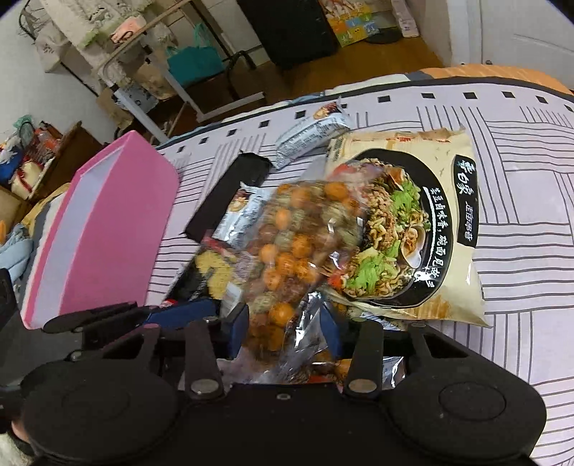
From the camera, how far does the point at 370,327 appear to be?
89 millimetres

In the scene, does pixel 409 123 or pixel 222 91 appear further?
pixel 222 91

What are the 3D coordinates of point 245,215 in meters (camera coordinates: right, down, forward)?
(-0.034, -0.031, 0.245)

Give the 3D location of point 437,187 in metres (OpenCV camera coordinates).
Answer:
(0.102, -0.040, 0.152)

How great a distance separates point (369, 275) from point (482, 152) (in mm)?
178

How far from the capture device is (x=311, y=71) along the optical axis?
3.728 feet

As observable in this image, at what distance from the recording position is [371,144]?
0.674 feet

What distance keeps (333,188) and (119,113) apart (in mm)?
1854

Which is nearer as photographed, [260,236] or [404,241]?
[404,241]

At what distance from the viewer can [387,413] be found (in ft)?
0.150

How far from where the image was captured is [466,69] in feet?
0.810

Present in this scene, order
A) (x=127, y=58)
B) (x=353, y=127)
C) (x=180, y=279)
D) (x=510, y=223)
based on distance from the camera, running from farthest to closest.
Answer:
(x=127, y=58)
(x=353, y=127)
(x=180, y=279)
(x=510, y=223)

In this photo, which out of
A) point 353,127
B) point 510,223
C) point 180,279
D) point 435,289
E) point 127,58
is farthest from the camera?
point 127,58

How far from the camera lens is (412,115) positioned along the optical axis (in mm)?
241

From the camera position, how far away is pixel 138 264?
0.293 meters

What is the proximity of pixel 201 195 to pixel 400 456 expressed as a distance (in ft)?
1.114

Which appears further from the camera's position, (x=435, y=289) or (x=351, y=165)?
(x=351, y=165)

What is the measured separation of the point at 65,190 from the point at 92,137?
373mm

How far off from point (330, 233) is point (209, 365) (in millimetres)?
110

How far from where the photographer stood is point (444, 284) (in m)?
0.130

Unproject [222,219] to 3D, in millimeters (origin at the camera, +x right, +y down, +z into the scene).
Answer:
(-61, -30, 269)

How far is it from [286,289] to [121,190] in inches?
9.33

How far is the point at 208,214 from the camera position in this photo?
28.5cm
